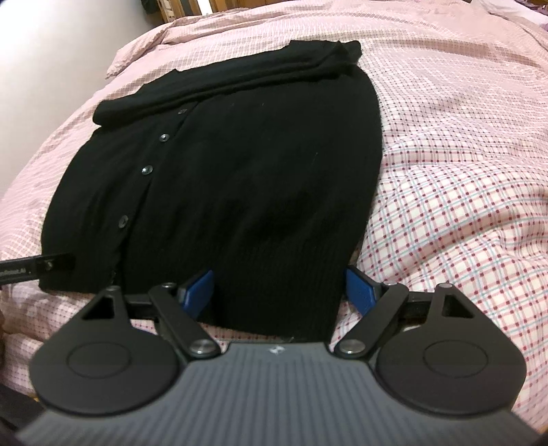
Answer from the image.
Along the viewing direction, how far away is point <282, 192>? Roughly 17.5 centimeters.
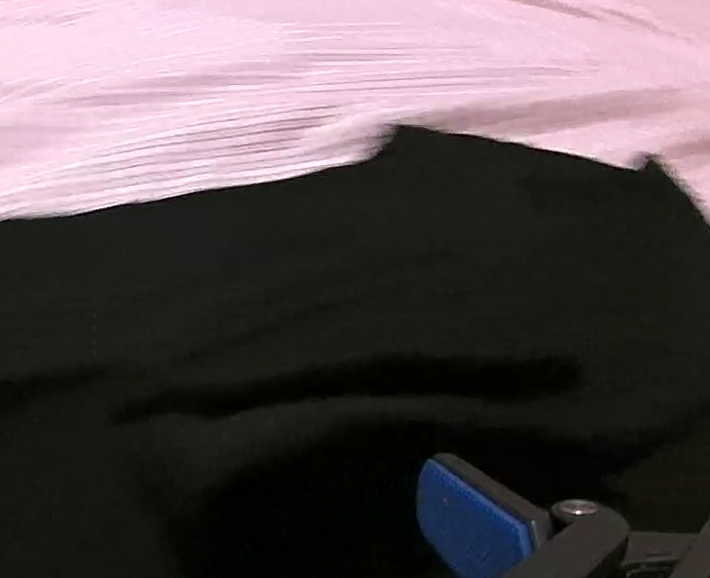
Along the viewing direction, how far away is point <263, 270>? Roughly 33.1 centimeters.
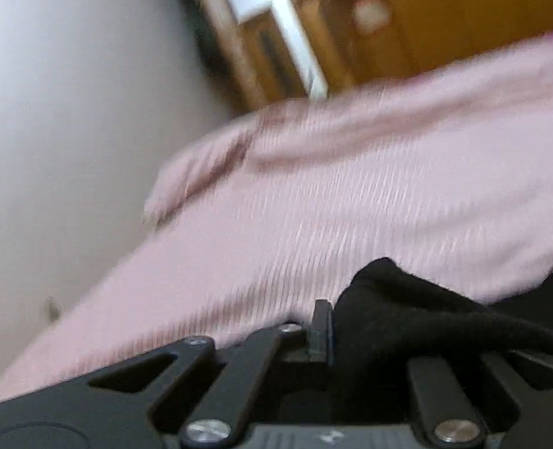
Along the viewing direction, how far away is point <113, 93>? Roughly 225.5 centimeters.
